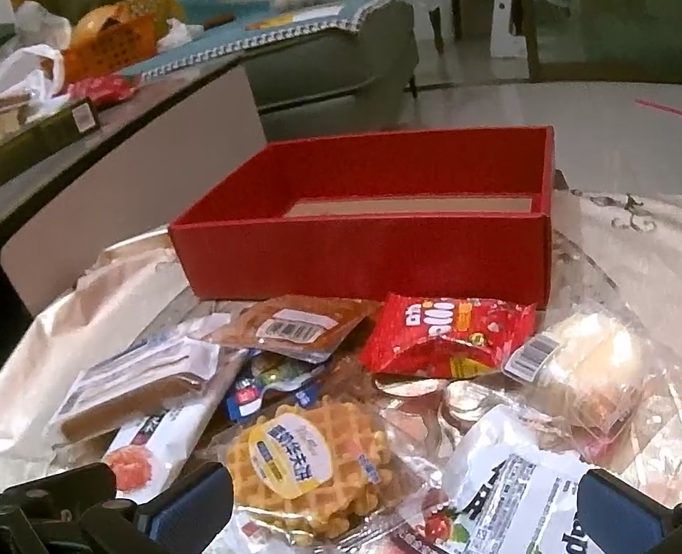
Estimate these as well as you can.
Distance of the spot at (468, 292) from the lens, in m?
Estimated at 0.347 meters.
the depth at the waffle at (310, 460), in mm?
I'd estimate 238 millimeters.
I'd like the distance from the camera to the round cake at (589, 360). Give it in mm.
Approximately 240 millimeters.
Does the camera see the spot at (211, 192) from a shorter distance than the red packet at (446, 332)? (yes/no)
no
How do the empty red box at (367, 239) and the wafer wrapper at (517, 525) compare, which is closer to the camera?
That would be the wafer wrapper.
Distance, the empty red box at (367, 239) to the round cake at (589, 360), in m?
approx 0.167 meters
